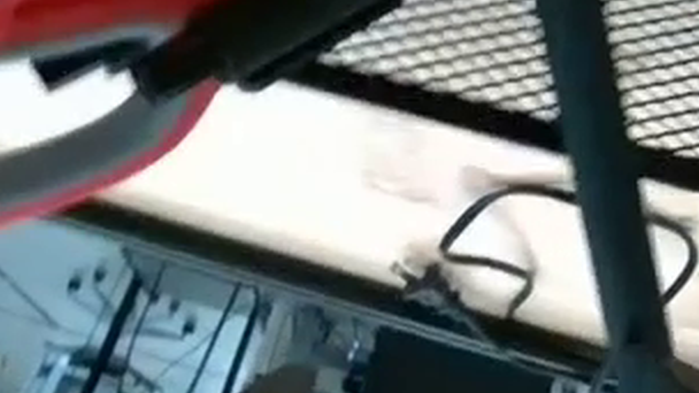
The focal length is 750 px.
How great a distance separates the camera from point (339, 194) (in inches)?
14.83

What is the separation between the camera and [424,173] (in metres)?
0.333

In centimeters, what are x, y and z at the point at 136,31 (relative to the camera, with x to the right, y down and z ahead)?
(-2.4, -1.9, 8.8)

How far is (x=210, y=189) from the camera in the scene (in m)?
0.419

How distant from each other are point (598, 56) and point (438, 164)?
0.720 ft

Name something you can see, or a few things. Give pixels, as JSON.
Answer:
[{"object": "black pen", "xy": [585, 134]}]

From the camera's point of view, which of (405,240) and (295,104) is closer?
(295,104)

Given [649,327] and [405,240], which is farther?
[405,240]

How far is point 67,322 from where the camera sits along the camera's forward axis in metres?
3.757

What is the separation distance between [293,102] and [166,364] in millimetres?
2961

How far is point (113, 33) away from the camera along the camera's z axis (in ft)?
0.287

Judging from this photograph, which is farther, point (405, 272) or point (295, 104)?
point (405, 272)

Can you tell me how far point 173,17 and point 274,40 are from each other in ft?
0.038

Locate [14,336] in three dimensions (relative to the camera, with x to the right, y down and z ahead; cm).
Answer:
(-175.4, 74.4, 399.3)

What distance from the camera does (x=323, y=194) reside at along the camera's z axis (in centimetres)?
38.2

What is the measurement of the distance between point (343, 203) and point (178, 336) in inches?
114.03

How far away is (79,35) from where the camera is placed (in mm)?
86

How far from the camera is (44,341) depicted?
398.2 centimetres
